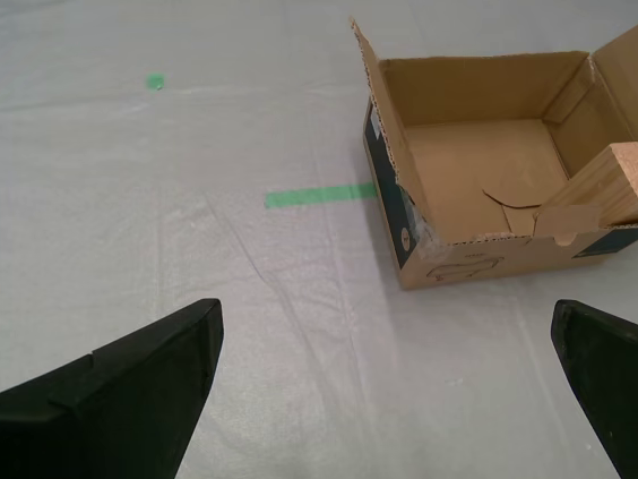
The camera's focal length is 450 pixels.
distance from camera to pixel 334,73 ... 18.5 inches.
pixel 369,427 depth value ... 12.1 inches.
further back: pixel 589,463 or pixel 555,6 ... Pixel 555,6.
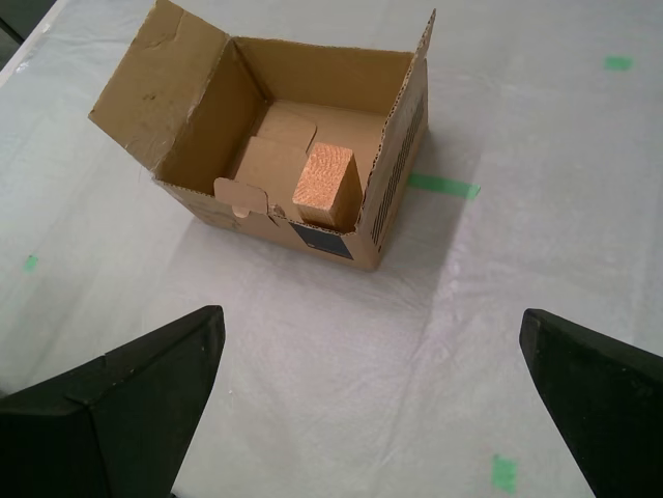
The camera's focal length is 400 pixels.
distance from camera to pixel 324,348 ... 14.5 inches.
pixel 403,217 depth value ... 15.6 inches.
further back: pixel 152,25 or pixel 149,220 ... Pixel 149,220.
